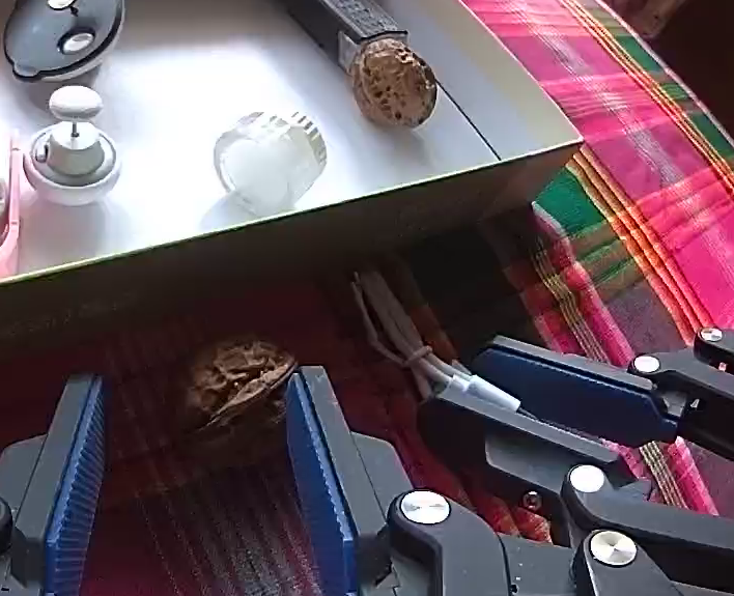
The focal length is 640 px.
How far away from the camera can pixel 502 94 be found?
0.766ft

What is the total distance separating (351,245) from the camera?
170mm

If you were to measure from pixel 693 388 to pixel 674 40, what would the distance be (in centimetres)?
95.1

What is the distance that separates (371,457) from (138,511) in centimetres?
5.9

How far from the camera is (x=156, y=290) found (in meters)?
0.13

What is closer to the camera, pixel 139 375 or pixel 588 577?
pixel 588 577

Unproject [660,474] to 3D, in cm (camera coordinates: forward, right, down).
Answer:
(19.8, 10.4, 6.1)

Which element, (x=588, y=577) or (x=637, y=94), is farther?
(x=637, y=94)

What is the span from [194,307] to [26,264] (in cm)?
4.3

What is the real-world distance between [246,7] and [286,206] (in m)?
0.11

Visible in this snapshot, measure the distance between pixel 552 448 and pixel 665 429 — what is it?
1.39 inches

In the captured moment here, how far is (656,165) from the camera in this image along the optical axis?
0.31 metres

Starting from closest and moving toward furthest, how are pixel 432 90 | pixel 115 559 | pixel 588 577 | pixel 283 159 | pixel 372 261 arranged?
pixel 588 577
pixel 115 559
pixel 283 159
pixel 372 261
pixel 432 90

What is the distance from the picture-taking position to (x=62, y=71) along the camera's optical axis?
15.9 centimetres

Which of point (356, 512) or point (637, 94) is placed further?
point (637, 94)

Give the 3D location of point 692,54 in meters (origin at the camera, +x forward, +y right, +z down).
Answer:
(0.892, 0.553, -0.360)

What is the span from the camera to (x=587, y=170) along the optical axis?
27.2 cm

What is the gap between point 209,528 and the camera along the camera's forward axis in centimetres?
13.0

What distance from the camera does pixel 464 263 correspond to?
8.08 inches

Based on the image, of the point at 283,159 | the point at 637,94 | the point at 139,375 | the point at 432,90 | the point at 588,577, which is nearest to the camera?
the point at 588,577

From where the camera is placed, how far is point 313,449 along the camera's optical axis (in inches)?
3.94

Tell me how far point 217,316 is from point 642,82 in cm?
33.2

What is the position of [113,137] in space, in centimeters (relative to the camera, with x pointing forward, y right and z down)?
(17.1, -7.3, -4.7)
